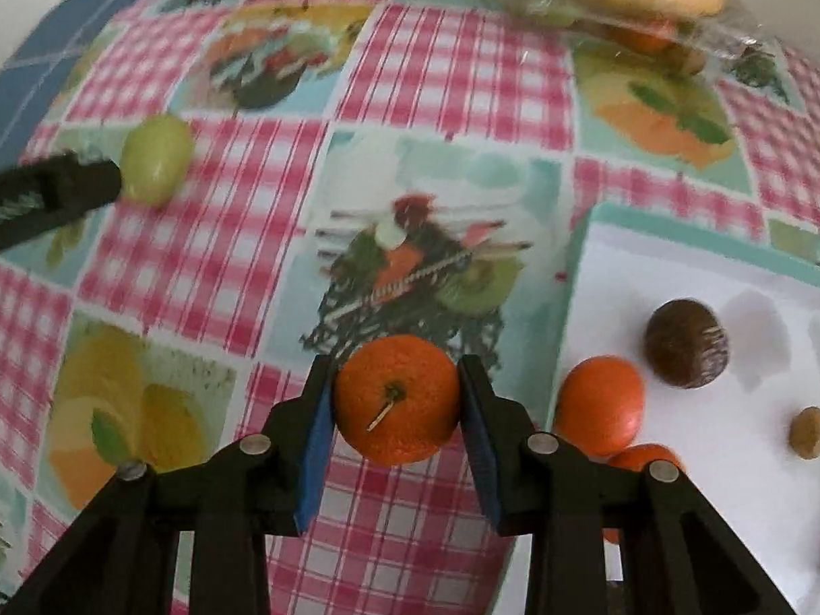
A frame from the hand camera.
1.4 cm wide hole, the orange mandarin at pixel (397,407) pass or not
Return a boolean.
=> False
From the camera, how far is the orange mandarin at pixel (397,407), in centimeters? Leave out the unit.
=> 9.8
please estimate depth for the dark round fruit at pixel (687,342)
(Unit: centimeters) Leave out the unit.
=> 12.0
Quick one: depth of the white tray at pixel (732,270), in centimeters? Leave out the unit.
=> 14.7
